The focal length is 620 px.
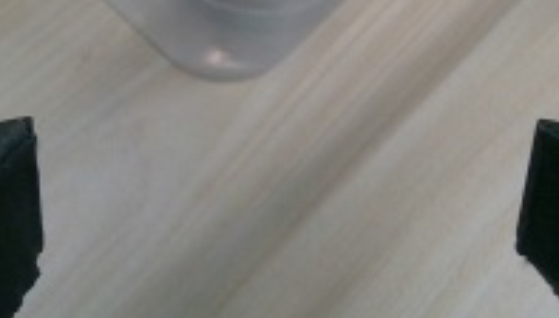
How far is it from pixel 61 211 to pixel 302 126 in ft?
0.282

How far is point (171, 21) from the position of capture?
0.221m

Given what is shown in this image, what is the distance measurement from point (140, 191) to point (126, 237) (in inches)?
0.61

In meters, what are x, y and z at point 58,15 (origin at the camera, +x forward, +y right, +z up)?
(0.221, -0.083, 0.053)

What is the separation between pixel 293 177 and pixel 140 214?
0.052 m

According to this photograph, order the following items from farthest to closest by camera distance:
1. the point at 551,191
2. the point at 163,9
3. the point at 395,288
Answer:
the point at 163,9, the point at 395,288, the point at 551,191

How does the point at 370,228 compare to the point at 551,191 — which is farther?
the point at 370,228

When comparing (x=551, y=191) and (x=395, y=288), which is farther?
(x=395, y=288)

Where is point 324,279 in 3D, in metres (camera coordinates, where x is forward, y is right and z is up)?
(0.199, 0.014, -0.038)

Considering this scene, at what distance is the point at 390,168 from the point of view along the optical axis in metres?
0.210

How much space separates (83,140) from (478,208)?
133 millimetres

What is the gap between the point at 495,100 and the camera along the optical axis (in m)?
0.218

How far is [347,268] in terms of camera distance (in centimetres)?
20.0

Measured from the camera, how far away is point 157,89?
8.43 inches

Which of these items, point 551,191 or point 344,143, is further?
point 344,143

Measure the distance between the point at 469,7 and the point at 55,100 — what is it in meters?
0.153

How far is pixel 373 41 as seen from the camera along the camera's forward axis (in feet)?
0.730

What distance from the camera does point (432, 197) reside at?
208mm

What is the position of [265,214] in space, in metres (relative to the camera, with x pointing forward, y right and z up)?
(0.204, -0.005, -0.018)

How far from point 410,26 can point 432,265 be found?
8.4 cm

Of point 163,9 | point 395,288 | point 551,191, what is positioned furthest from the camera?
point 163,9

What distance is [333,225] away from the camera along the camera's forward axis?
0.204 m

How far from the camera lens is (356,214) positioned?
8.07 inches
